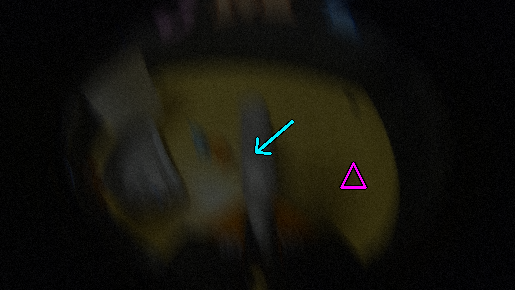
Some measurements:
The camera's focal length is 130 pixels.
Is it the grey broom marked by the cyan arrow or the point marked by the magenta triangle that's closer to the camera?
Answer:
the grey broom marked by the cyan arrow
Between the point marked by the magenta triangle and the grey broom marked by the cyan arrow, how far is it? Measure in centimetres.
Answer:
roughly 21 centimeters
